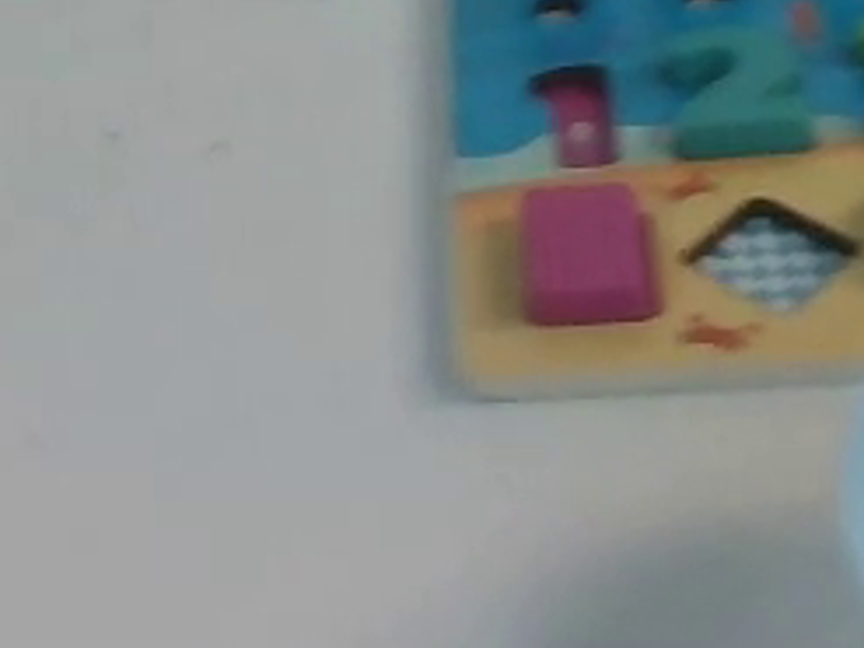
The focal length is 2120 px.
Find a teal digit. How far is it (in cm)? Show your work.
Position in the image: (746, 106)
Edge pixels: (688, 100), (802, 85)
Span in the image = √((802 − 688)² + (100 − 85)²) = 115 px
Actual span ≈ 2.4 cm
Distance from the camera = focal length × actual span ÷ span in the image = 2120 × 2.4 ÷ 115 = 44.2 cm
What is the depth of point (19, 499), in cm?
36.3
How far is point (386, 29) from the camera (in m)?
0.487
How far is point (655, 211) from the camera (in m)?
0.401
